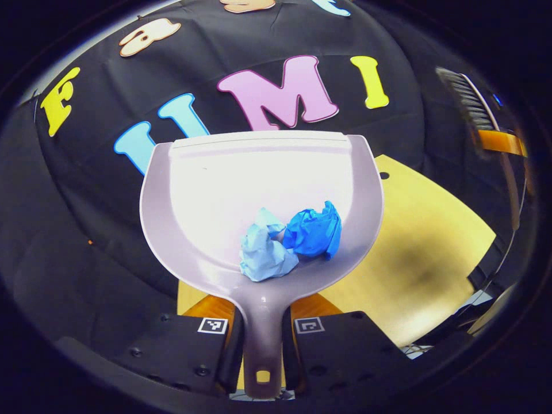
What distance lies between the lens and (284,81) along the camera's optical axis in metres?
0.36

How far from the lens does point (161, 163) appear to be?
0.14 meters

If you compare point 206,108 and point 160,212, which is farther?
point 206,108

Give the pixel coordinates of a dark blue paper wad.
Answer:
(316, 231)

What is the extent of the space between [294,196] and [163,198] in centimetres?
11.4

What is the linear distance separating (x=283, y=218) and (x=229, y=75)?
1.384ft

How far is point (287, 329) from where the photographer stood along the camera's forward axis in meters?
0.07

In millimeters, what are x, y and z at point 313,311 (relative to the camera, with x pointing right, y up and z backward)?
(22, -66, -84)

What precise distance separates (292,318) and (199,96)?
0.50 meters

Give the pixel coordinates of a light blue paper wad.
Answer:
(266, 256)

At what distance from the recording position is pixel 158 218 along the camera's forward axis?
0.12 m

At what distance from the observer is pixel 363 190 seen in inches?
5.83

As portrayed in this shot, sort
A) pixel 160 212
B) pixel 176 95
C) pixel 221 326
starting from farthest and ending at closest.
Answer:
pixel 176 95 → pixel 160 212 → pixel 221 326

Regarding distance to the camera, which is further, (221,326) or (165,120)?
(165,120)

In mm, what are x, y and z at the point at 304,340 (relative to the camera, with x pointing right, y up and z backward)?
(13, -62, -55)

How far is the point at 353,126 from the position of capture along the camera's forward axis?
49.5 cm

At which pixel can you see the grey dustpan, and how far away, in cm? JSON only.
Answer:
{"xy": [214, 189], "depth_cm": 14.9}

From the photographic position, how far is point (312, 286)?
108 mm

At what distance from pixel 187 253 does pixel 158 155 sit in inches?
4.01

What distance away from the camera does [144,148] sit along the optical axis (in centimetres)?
39.9
